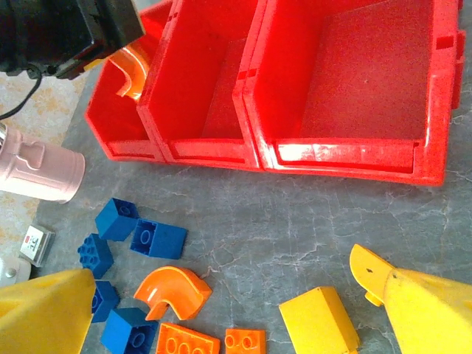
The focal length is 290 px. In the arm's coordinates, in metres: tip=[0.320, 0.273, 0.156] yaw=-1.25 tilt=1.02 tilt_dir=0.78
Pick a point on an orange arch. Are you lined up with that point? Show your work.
Orange arch: at (133, 70)
Where the gripper would land, going straight down: (356, 291)
Error right in the image ≈ -0.169 m
Error up in the image ≈ 0.218 m
Image right, in the arm's axes = (cos(yaw), sin(yaw)) = (cos(-1.25), sin(-1.25)) = (0.315, -0.949)
Image up, in the arm's axes = (-sin(yaw), cos(yaw)) = (0.949, 0.315)
Move = error right × image right + error up × image up = -0.169 × (0.315, -0.949) + 0.218 × (0.949, 0.315) = (0.154, 0.229) m
Goal = tip + move = (0.320, 0.273) + (0.154, 0.229) = (0.474, 0.502) m
Length of the move = √(0.154² + 0.229²) = 0.276 m
Lined up (within 0.02 m)? 0.276 ≥ 0.02, so no
